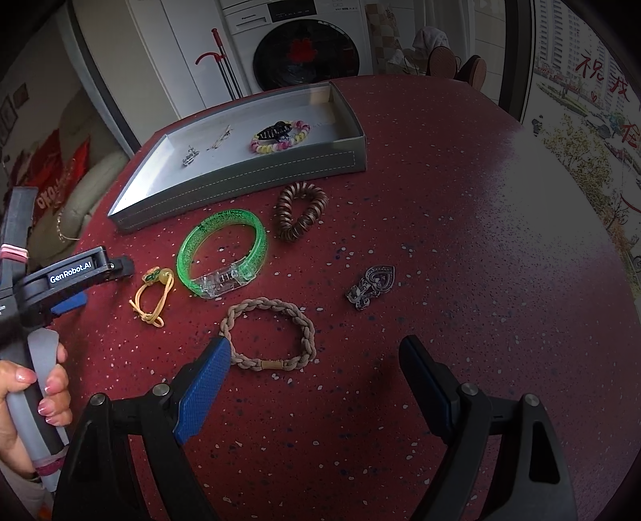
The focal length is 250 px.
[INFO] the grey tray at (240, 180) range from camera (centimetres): 20.5
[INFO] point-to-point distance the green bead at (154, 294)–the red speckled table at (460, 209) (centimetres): 26.3
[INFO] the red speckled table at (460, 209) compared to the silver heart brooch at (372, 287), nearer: silver heart brooch
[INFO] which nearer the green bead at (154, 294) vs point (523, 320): point (523, 320)
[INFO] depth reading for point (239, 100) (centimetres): 42.1
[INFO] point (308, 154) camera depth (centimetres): 18.8
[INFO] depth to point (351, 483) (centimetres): 9.2
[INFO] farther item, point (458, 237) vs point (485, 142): point (485, 142)
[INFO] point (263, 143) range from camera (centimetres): 26.0
